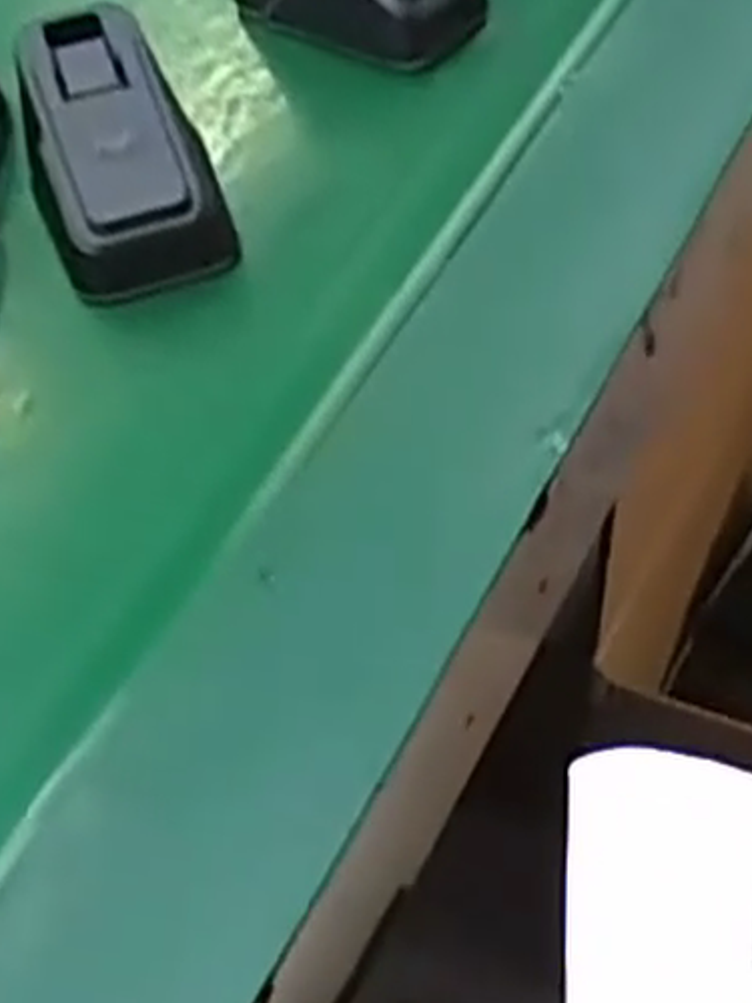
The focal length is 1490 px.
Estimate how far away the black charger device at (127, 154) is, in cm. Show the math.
Endpoints: (62, 15), (164, 291)
Actual size: about 7.4 cm
Size in pixels = sqrt((164 - 62)^2 + (291 - 15)^2) = 294 px
Distance = focal length * actual size / size in pixels = 1490 * 7.4 / 294 = 37.5 cm
